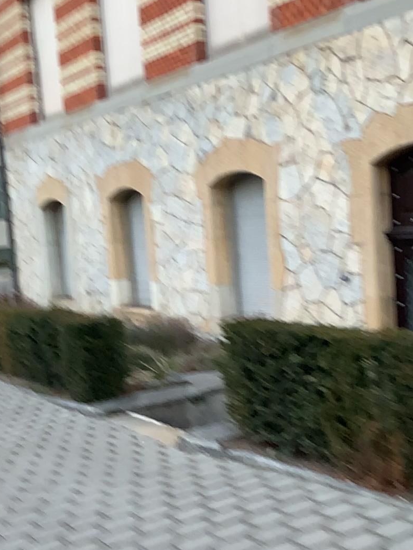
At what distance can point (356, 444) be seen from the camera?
448 cm

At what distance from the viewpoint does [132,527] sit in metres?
4.18

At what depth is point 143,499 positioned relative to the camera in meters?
4.60

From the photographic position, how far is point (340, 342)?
4.58 m

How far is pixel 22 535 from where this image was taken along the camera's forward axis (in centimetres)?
443
